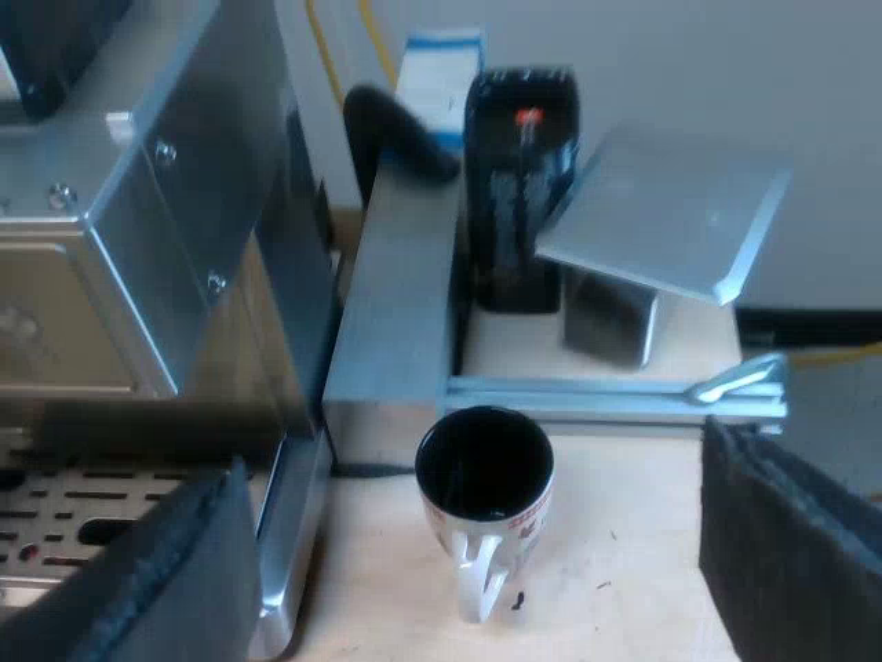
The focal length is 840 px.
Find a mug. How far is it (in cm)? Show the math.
Pixel: (485, 468)
Endpoints: (466, 408), (517, 573)
Apparent size = sqrt((517 - 466)^2 + (573 - 408)^2) = 173 px
Physical size: about 11.1 cm
Depth = focal length * physical size / apparent size = 840 * 11.1 / 173 = 53.9 cm
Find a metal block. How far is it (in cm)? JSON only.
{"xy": [400, 290], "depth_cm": 63.1}
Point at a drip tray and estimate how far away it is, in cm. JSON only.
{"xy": [97, 502], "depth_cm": 55.0}
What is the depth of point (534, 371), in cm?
67.4
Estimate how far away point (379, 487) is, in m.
0.62
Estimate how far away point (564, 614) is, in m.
0.54
